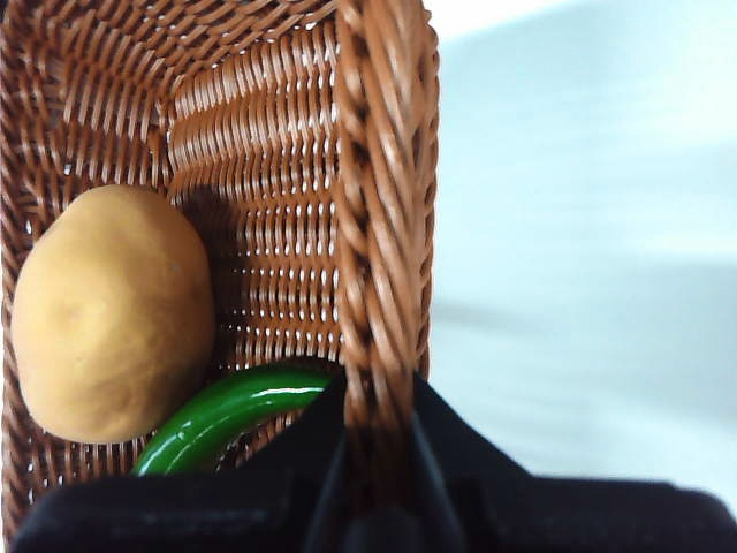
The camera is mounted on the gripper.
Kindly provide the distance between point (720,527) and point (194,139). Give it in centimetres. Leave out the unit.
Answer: 22.5
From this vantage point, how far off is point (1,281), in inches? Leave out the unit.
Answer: 8.1
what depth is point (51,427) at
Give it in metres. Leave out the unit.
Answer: 0.168
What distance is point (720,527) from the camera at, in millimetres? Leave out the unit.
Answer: 54
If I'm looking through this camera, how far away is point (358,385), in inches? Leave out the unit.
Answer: 4.0
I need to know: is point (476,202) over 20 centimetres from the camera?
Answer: Yes.
